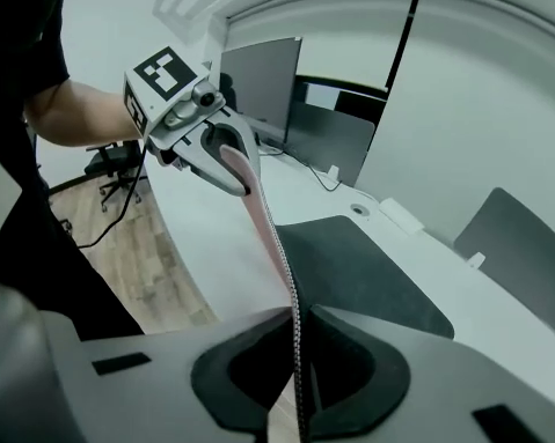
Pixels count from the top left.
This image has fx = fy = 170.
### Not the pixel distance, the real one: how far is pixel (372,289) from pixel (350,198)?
~14.1 inches

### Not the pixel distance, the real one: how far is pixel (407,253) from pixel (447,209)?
~17.9 inches

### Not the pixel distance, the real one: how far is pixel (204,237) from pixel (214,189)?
~7.7 inches

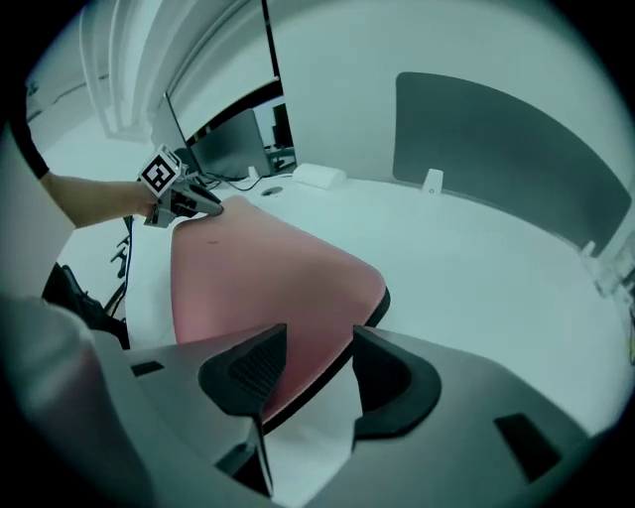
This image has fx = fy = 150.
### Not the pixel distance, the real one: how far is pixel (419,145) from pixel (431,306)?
~12.4 inches

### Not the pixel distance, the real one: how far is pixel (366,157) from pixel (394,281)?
~23.0 inches

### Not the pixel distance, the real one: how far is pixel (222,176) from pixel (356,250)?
~31.0 inches

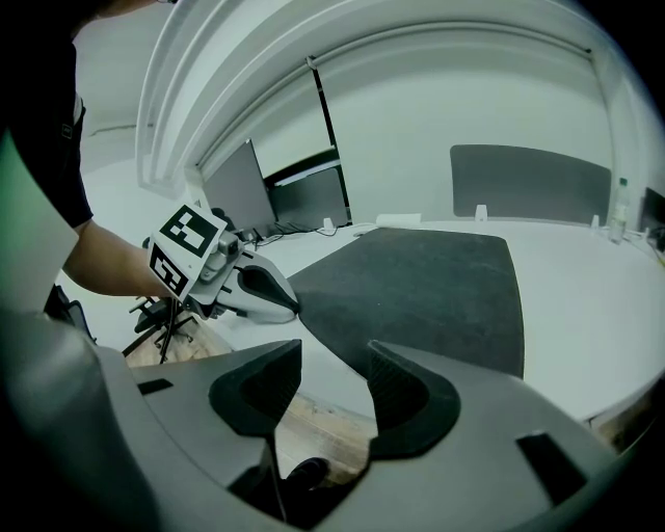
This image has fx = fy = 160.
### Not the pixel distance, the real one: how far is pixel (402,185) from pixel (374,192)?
~6.0 inches

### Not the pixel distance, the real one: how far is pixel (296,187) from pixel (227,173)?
~14.6 inches

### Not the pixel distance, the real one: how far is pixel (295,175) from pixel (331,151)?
~13.7 inches

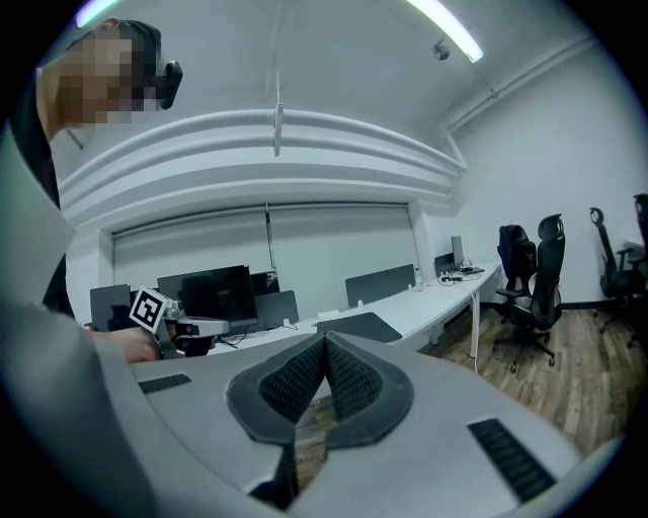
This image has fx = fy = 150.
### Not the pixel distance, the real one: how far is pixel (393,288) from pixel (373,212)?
~35.7 inches

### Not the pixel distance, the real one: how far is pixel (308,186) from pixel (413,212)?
~56.8 inches

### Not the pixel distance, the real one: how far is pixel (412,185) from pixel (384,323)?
~71.9 inches

